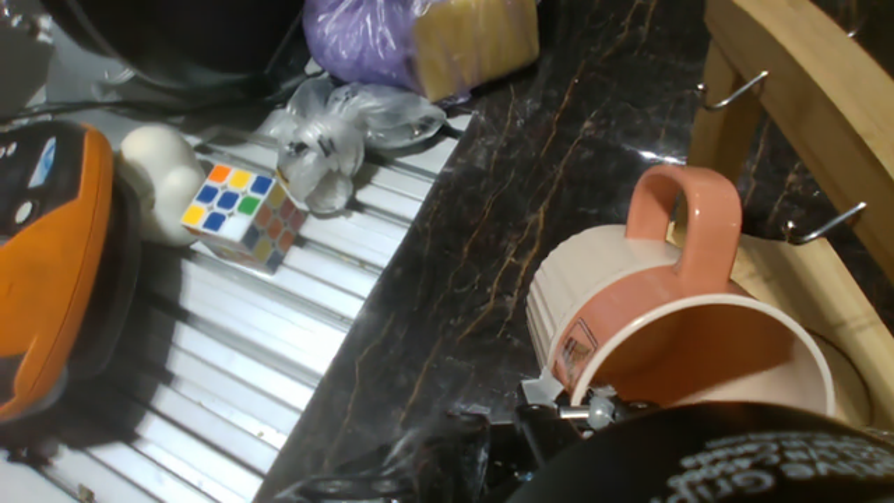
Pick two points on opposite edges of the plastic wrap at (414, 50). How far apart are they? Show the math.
Physical span: about 18.2 cm
Edge pixels: (310, 50), (538, 50)
Span in the image = 538 - 310 = 228 px
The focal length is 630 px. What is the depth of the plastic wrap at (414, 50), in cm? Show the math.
Distance from the camera = focal length * physical span / span in the image = 630 * 18.2 / 228 = 50.3 cm
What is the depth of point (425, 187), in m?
0.50
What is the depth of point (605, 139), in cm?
48.0
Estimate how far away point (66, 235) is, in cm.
40.1
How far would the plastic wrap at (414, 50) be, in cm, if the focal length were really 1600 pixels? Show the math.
Distance from the camera = focal length * physical span / span in the image = 1600 * 18.2 / 228 = 127.7 cm
